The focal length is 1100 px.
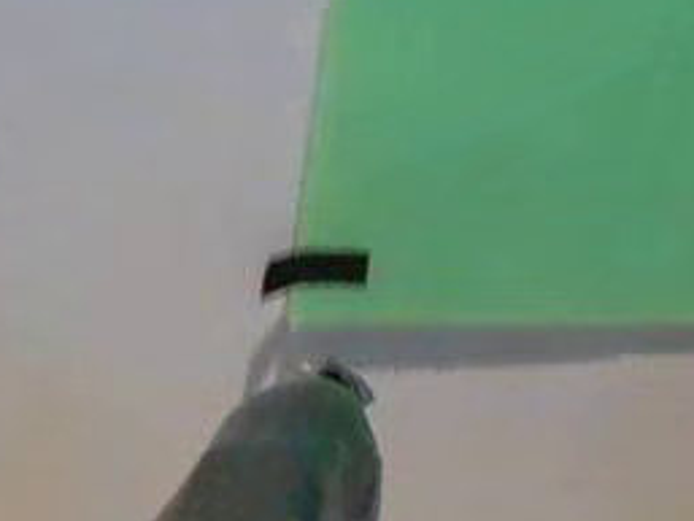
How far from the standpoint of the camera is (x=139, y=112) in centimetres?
36.3

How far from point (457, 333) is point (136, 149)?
0.487 ft

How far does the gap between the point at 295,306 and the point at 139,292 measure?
0.187 ft

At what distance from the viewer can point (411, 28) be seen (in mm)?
362

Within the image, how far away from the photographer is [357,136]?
38.0 cm

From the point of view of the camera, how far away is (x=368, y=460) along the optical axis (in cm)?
8.8

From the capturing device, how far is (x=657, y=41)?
1.253ft

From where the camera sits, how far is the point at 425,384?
0.452 metres

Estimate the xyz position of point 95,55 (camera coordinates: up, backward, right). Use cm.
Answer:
(6.3, -35.2, -7.7)

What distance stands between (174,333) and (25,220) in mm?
69

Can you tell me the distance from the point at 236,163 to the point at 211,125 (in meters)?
0.016

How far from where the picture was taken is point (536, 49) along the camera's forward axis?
0.375 metres

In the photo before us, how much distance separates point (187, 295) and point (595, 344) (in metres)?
0.173

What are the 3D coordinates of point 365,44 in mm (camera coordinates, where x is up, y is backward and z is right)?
(70, -362, 6)

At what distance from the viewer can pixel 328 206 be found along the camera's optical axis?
0.394 meters

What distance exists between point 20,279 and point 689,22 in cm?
25.1

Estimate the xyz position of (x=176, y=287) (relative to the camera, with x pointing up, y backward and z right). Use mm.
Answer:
(-11, -403, -61)

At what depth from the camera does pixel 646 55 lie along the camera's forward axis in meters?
0.385
